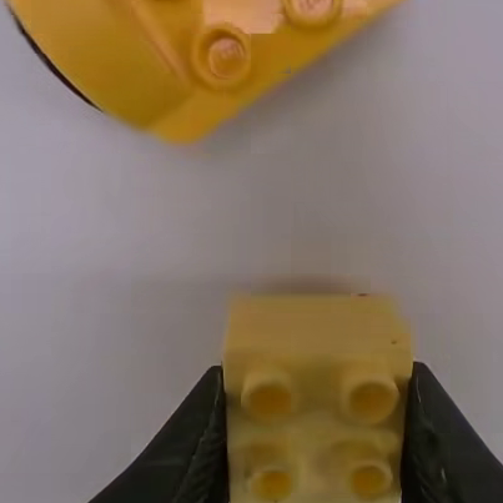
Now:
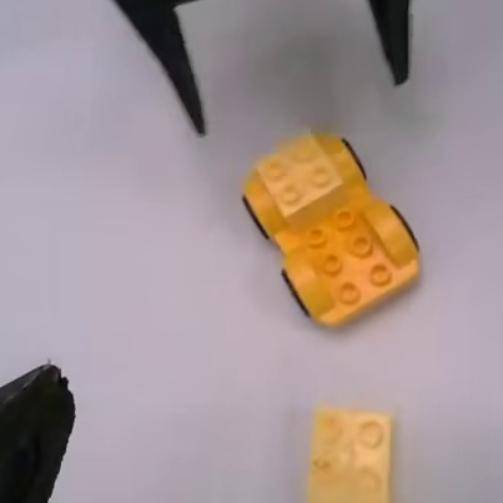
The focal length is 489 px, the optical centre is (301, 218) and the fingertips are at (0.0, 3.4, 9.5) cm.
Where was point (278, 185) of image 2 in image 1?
out of view
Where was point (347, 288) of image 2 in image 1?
[221, 44]
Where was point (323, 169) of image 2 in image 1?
out of view
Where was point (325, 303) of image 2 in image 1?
[155, 96]
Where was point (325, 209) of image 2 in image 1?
out of view
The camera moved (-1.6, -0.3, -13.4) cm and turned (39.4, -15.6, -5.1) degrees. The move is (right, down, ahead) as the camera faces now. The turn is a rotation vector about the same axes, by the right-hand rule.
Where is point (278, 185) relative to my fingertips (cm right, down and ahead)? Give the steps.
In image 1: out of view, so can't triangulate
Depth by eye: about 23.1 cm
Right of the camera = (x - centre x) * depth / focal length = (278 - 301) * 23.1 / 489 = -1.1 cm
Down from the camera = (y - centre y) * depth / focal length = (185 - 218) * 23.1 / 489 = -1.6 cm
From the fingertips = (right, down, depth) - fingertips = (-1.1, -1.6, 23.1) - (0.0, 3.4, 9.5) = (-1.1, -5.0, 13.6) cm
Would closing now pinch that exact spot? no
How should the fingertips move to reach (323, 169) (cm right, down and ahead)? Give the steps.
In image 1: out of view, so can't triangulate
Depth by eye: about 22.8 cm
Right of the camera = (x - centre x) * depth / focal length = (323 - 301) * 22.8 / 489 = 1.0 cm
Down from the camera = (y - centre y) * depth / focal length = (169 - 218) * 22.8 / 489 = -2.3 cm
From the fingertips = (right, down, depth) - fingertips = (1.0, -2.3, 22.8) - (0.0, 3.4, 9.5) = (1.0, -5.7, 13.3) cm
Would closing now pinch that exact spot? no
